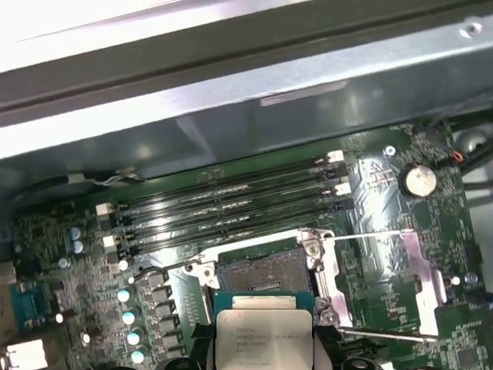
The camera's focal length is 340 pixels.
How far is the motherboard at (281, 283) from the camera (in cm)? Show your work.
Real size ≈ 30.7 cm
Edge pixels: (16, 325), (479, 253)
Apparent size = √((479 − 16)² + (325 − 253)²) = 469 px
Depth = focal length × real size ÷ apparent size = 340 × 30.7 ÷ 469 = 22.3 cm
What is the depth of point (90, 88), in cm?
7.7
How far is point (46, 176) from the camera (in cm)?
16.8
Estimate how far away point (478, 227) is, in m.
0.24
